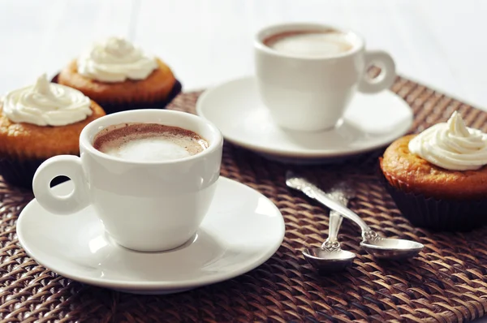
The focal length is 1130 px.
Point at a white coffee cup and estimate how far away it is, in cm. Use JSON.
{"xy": [138, 184], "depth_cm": 48.7}
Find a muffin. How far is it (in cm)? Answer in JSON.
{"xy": [121, 76], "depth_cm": 64.2}
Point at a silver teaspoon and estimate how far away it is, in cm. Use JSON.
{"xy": [367, 233], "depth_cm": 54.6}
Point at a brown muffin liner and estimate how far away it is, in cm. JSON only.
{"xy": [137, 105], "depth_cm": 65.2}
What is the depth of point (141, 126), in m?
0.525
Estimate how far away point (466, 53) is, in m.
0.873
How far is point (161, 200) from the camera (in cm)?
49.2
